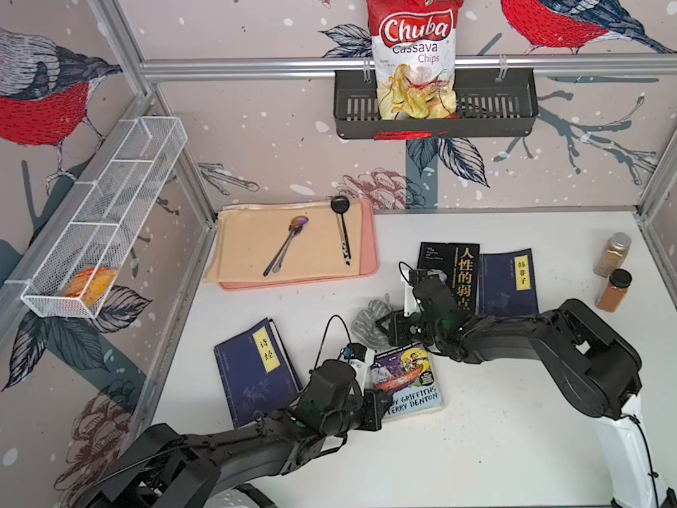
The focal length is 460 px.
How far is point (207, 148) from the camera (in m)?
1.12
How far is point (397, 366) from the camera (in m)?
0.93
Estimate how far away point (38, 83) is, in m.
0.72
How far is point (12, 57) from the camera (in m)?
0.67
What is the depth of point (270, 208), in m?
1.23
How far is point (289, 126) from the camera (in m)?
1.10
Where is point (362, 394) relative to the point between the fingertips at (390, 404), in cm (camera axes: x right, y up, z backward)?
-4.5, 4.5, 8.5
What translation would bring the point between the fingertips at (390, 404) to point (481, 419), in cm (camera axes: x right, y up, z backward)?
17.6, -3.0, -0.3
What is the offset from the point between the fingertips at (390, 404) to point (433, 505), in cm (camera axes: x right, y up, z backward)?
7.7, -14.4, 9.2
